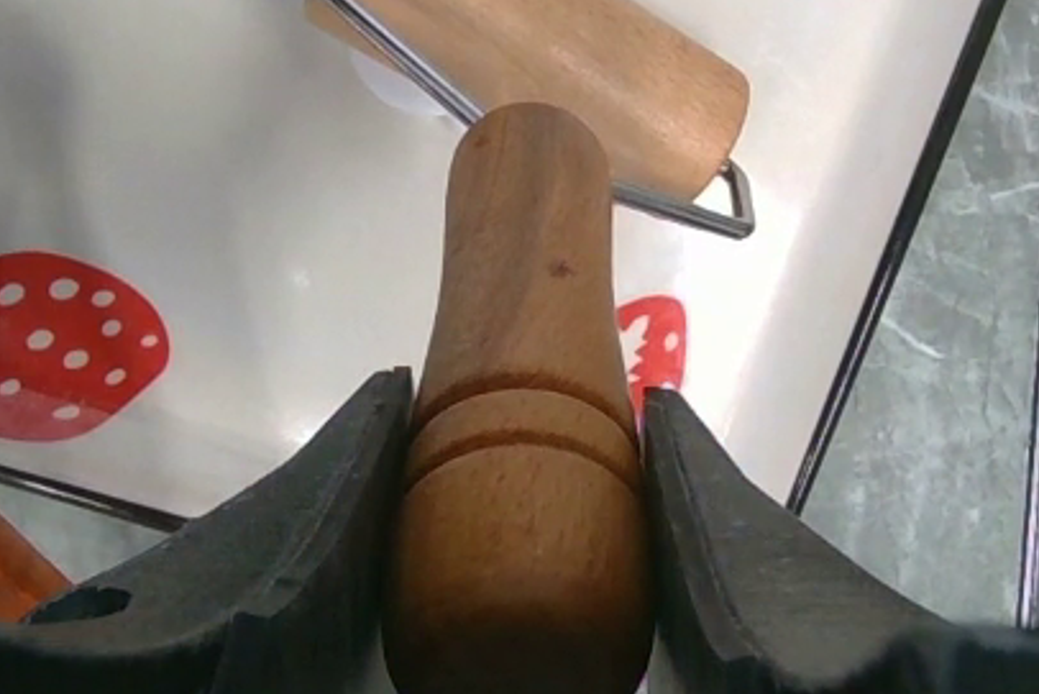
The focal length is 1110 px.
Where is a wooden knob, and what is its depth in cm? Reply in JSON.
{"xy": [518, 582], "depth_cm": 9.9}
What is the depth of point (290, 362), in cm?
27.7
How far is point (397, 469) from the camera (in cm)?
11.5
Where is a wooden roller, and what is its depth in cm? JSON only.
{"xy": [531, 32], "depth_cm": 24.6}
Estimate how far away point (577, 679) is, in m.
0.100
